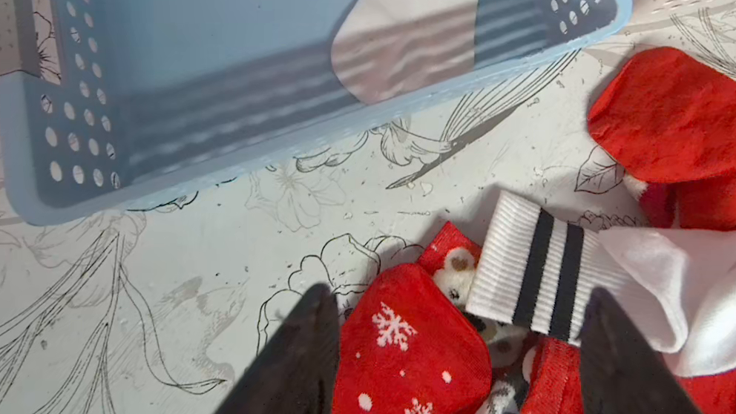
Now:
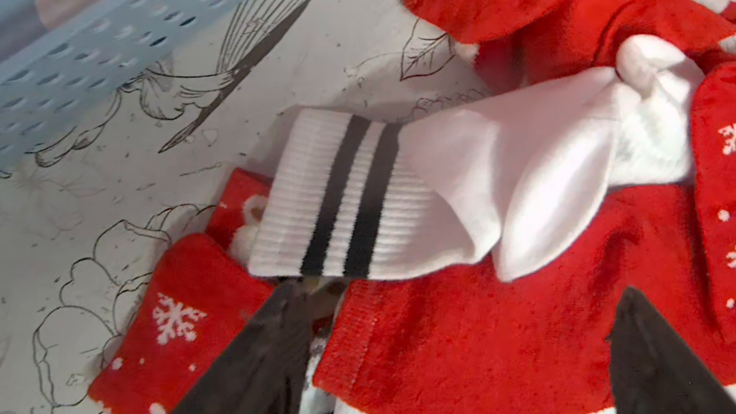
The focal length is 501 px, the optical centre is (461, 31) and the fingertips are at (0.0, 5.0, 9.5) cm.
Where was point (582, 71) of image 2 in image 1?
[733, 230]
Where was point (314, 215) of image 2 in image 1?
[519, 278]
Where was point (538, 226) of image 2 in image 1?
[718, 340]
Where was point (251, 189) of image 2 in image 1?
[458, 241]
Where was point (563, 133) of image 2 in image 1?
out of view
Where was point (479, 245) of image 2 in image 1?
[678, 340]
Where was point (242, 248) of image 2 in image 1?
[443, 286]
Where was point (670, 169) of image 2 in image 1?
out of view
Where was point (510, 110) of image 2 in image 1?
[689, 244]
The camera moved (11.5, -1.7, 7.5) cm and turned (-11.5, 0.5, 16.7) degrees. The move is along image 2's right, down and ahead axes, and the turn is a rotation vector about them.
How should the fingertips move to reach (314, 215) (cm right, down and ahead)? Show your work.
In image 1: (519, 278)
Lens distortion: small
Without the rotation = (519, 278) rotated by (11.5, -0.5, -16.7) degrees = (561, 140)
Parallax in x = 561 - 314 = 247 px
Pixels from centre = 561 - 461 = 100 px
Depth = (focal length · move right - pixels from centre · move ahead) / parallax = (501 · 11.5 - 100 · 7.5) / 247 = (5761.5 - 750) / 247 = 5011.5 / 247 = 20.3 cm
Right of the camera ≈ -6.0 cm
Down from the camera ≈ 7.0 cm
From the fingertips = (right, down, depth) - fingertips = (-6.0, 7.0, 20.3) - (0.0, 5.0, 9.5) = (-6.0, 2.0, 10.8) cm
Between the fingers? no
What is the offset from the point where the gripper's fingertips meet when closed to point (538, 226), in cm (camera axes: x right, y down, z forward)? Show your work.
In image 1: (718, 340)
Lens distortion: small
Without the rotation = (718, 340) rotated by (11.5, -0.5, -16.7) degrees = (750, 140)
Parallax in x = 750 - 538 = 212 px
Pixels from centre = 750 - 461 = 289 px
Depth = (focal length · move right - pixels from centre · move ahead) / parallax = (501 · 11.5 - 289 · 7.5) / 212 = (5761.5 - 2167.5) / 212 = 3594 / 212 = 17.0 cm
Right of the camera ≈ 2.6 cm
Down from the camera ≈ 6.2 cm
From the fingertips = (right, down, depth) - fingertips = (2.6, 6.2, 17.0) - (0.0, 5.0, 9.5) = (2.6, 1.2, 7.5) cm
Between the fingers? no
